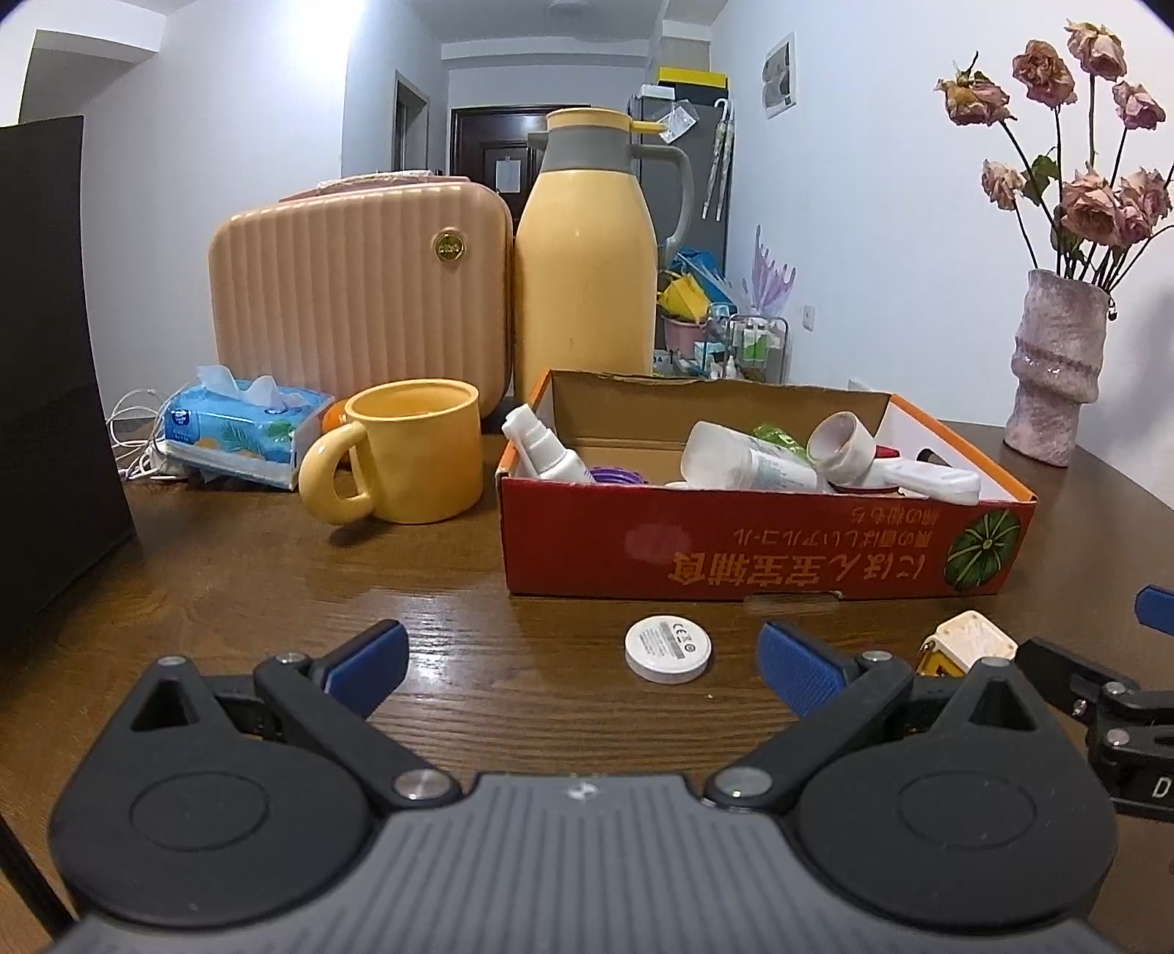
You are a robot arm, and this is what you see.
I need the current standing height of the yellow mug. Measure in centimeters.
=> 7.6 cm.
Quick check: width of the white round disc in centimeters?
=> 4.0 cm.
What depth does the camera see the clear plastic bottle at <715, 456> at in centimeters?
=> 34.9 cm.
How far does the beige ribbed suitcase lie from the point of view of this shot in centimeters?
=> 43.5 cm.
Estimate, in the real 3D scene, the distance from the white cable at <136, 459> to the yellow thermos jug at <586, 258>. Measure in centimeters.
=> 49.2 cm.
